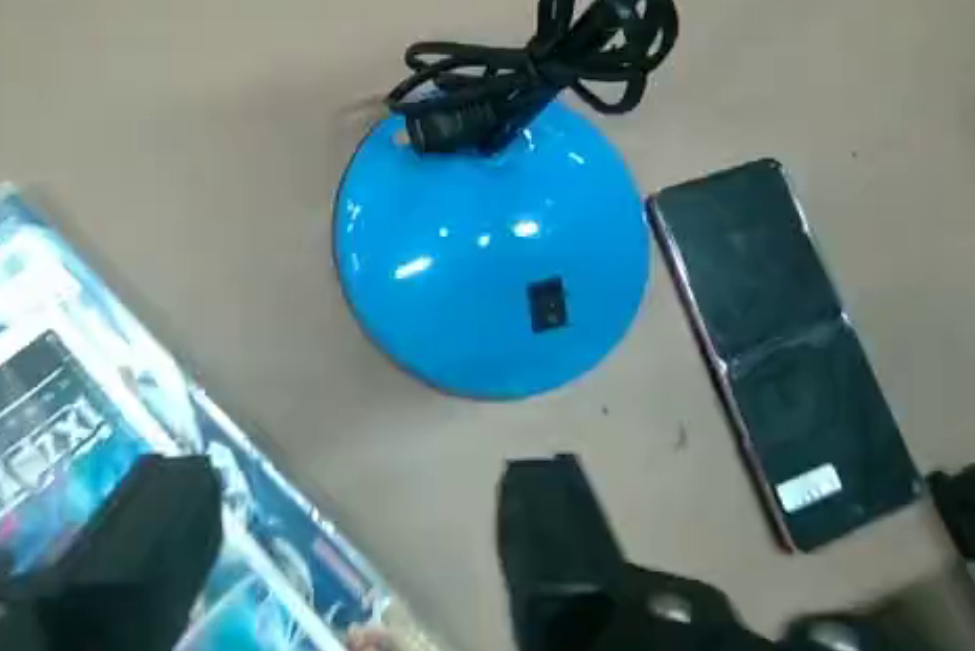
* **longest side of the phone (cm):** 16.6
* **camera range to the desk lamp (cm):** 35.3
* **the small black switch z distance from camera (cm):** 31.4
